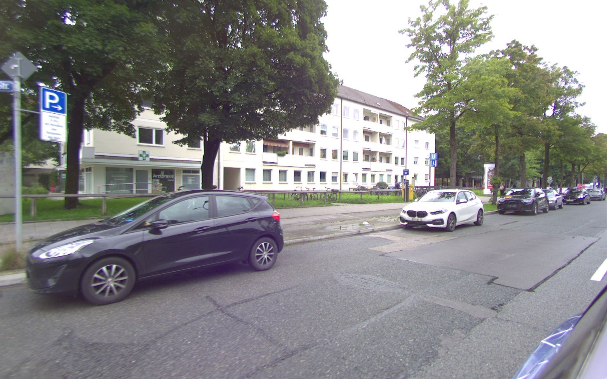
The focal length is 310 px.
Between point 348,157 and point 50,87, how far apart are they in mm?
39326

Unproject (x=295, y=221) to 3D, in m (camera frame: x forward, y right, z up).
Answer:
(11.88, -0.17, -1.30)

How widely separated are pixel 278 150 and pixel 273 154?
115 inches

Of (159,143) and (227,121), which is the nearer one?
(227,121)

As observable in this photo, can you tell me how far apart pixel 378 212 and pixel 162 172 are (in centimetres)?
1947

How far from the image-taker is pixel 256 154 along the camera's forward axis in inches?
1307

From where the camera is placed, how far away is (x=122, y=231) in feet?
14.2

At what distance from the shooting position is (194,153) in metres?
28.7

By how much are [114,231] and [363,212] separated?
12570 millimetres

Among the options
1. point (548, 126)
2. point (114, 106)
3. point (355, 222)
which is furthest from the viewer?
point (548, 126)

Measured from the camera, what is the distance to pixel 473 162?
63637 mm

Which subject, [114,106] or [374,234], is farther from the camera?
[114,106]

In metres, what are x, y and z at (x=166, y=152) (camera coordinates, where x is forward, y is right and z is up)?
(27.00, -11.44, 2.76)

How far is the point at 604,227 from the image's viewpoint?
1144 centimetres

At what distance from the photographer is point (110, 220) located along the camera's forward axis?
5.01m

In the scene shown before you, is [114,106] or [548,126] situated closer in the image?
[114,106]

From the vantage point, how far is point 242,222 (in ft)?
17.8

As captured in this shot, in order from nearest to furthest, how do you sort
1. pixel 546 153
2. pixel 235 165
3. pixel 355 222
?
pixel 355 222, pixel 235 165, pixel 546 153

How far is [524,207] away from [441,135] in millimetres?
51160

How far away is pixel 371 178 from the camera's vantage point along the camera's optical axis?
46.9 meters

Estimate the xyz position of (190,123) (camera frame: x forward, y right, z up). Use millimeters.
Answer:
(12374, -4315, 2391)

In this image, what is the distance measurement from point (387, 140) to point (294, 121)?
35.2 metres

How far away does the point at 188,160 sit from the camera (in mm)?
28392
